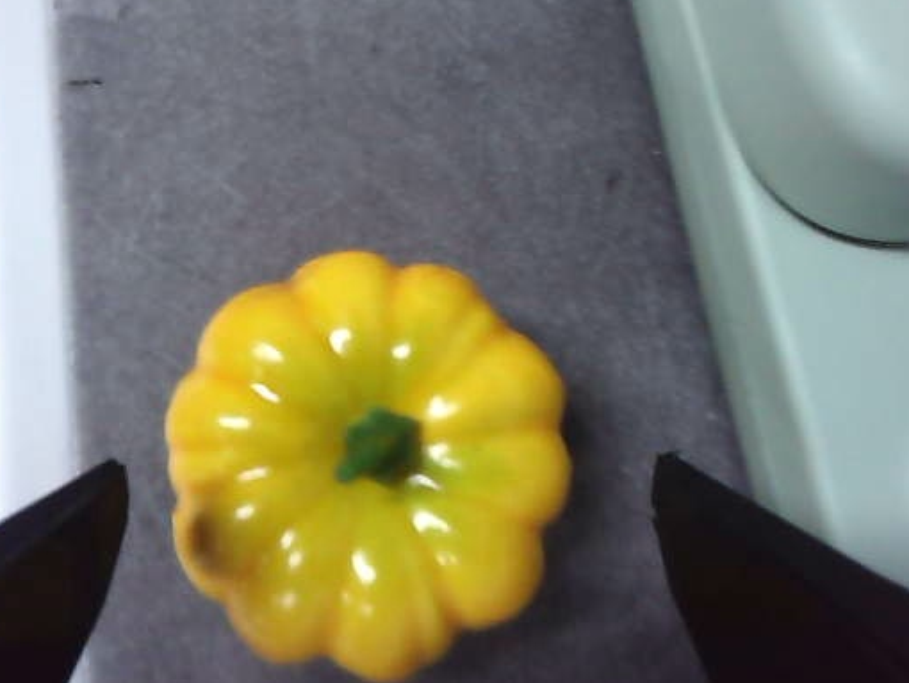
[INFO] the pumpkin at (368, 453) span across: 3 in.
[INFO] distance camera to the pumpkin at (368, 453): 5 in.
